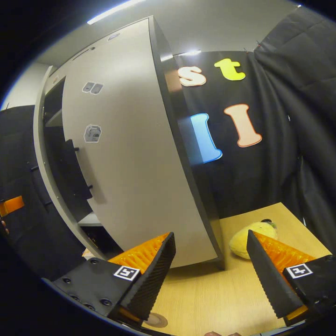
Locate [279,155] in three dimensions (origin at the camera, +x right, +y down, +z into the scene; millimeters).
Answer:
(708, -99, 767)

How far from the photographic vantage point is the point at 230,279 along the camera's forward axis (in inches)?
13.65

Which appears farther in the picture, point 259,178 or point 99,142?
point 259,178

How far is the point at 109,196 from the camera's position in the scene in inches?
12.20

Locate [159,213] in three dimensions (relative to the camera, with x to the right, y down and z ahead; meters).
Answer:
(-0.023, 0.112, 0.312)

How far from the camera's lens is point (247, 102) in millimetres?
817

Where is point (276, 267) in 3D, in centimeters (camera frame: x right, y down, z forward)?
(6.2, 7.5, 5.6)

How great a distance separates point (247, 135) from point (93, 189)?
0.885 meters

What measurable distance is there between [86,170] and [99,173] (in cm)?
3.7

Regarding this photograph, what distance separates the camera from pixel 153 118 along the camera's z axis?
0.272 m

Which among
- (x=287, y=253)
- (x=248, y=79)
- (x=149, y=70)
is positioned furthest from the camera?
(x=248, y=79)

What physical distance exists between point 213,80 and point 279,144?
2.234 ft

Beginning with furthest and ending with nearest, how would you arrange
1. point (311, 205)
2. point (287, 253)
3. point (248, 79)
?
1. point (248, 79)
2. point (311, 205)
3. point (287, 253)

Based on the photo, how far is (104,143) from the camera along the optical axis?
0.285m

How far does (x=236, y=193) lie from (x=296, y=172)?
1.541 ft

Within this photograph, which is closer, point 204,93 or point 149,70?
point 149,70

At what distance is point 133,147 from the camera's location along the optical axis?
0.284 meters

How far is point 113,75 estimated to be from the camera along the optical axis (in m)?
0.254

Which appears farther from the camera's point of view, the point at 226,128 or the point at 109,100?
the point at 226,128

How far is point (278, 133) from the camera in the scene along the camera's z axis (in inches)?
29.72

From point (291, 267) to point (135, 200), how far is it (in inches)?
11.69

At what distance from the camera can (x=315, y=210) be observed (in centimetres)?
52.6

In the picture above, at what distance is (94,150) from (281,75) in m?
1.115
